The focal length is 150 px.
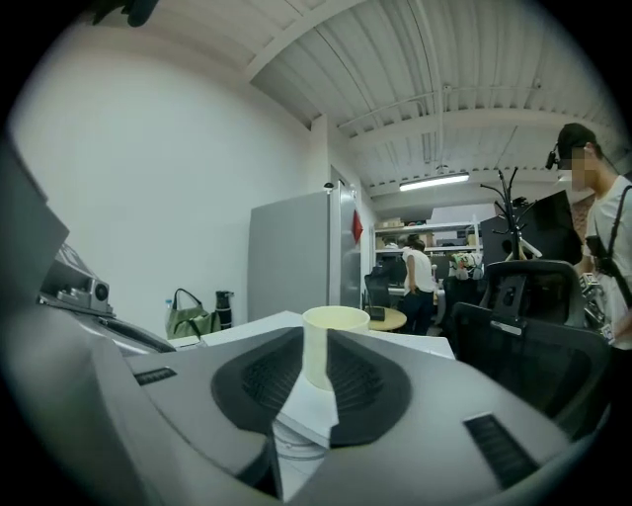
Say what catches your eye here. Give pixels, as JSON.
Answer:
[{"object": "cup", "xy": [316, 355]}]

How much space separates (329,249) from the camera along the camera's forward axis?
23.87 inches

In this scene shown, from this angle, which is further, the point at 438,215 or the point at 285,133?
the point at 438,215

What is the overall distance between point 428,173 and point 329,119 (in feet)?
7.195

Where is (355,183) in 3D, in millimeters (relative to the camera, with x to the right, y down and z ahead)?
(534, -914, 1904)

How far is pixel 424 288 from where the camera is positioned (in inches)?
51.65

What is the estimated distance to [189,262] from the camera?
2.098 feet

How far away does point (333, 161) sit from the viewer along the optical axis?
1.442 meters

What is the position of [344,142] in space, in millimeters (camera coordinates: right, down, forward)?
(362, -1427, 1719)

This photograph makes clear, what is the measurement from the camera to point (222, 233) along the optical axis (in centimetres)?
79.7

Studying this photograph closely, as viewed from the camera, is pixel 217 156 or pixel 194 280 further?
pixel 217 156

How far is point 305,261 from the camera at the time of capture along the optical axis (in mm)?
651

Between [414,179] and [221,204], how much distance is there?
11.166 ft

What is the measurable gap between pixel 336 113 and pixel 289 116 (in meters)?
0.586

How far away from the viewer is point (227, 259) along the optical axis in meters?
0.815

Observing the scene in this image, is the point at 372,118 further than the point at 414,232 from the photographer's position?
No

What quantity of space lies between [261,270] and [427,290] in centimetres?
155.2

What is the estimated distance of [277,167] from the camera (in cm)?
114.7
